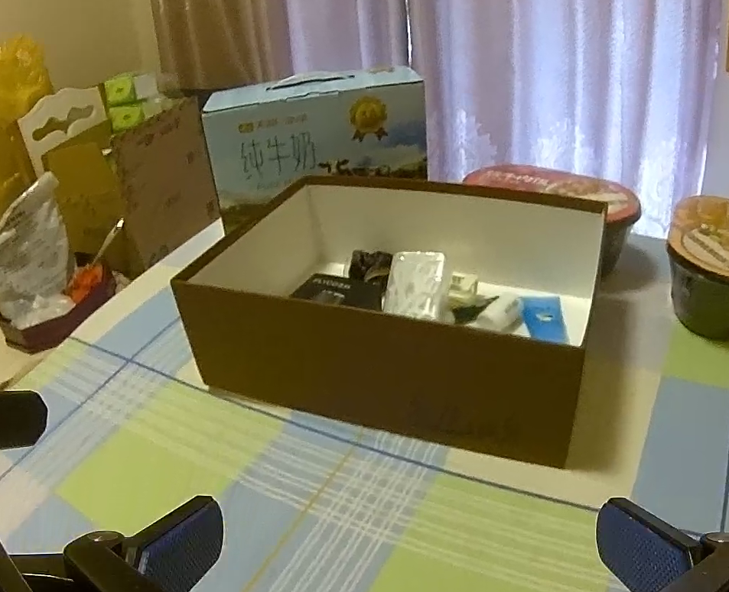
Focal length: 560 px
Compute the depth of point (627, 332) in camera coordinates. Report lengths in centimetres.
About 52.6 cm.
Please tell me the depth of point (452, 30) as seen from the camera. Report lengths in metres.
1.453 m, roughly.
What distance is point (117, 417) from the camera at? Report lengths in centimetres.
The camera is 51.1 cm from point (117, 417).
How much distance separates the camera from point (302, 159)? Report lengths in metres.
Roughly 0.694 m from the viewpoint.
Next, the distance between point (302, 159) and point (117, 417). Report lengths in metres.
Best guess: 0.374 m.
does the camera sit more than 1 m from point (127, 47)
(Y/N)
Y.
